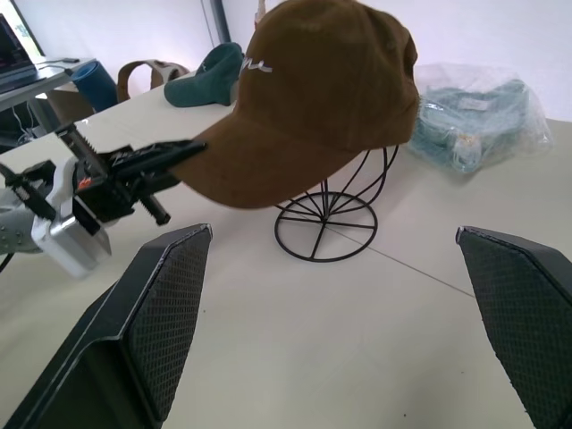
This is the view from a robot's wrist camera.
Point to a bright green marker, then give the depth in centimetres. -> I don't see a bright green marker.
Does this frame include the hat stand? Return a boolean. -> true
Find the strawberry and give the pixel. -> The camera can't see the strawberry from here.
